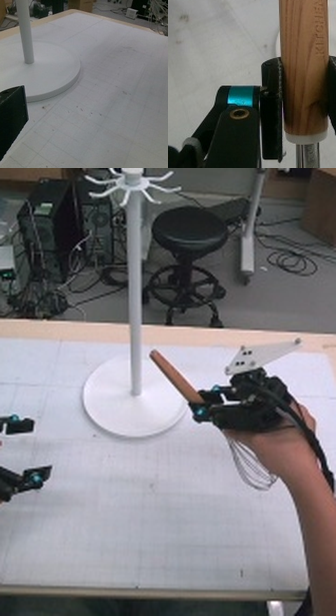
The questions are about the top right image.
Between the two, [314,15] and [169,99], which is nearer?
[314,15]

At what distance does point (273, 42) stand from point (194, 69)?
119 mm

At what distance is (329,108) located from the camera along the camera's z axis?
0.10 meters

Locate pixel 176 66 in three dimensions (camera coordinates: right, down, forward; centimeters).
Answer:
(-10.7, -2.5, 34.2)

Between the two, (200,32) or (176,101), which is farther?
(200,32)

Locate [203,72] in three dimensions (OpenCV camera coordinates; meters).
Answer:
(-0.066, -0.017, 0.330)

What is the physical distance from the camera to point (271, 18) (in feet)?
1.22

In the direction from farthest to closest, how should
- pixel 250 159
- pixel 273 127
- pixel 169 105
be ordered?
pixel 169 105 > pixel 273 127 > pixel 250 159

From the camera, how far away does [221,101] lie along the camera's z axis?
8.6 cm

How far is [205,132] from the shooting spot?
7.6 centimetres

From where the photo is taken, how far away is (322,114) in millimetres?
100

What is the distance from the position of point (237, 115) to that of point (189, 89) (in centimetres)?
25.8

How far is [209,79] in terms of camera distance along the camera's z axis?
32.0 centimetres

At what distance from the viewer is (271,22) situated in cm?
36.6

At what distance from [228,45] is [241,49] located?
2.3 cm

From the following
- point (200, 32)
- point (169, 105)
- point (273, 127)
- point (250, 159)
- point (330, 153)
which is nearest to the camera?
point (250, 159)

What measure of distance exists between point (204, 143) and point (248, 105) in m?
0.02

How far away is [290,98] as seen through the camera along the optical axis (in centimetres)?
10.1

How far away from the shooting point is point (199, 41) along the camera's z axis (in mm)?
364

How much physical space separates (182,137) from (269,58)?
0.15 meters

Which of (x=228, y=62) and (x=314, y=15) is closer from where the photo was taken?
(x=314, y=15)

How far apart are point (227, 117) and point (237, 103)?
16 millimetres

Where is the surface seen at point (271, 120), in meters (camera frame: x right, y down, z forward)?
(0.007, 0.012, 0.080)
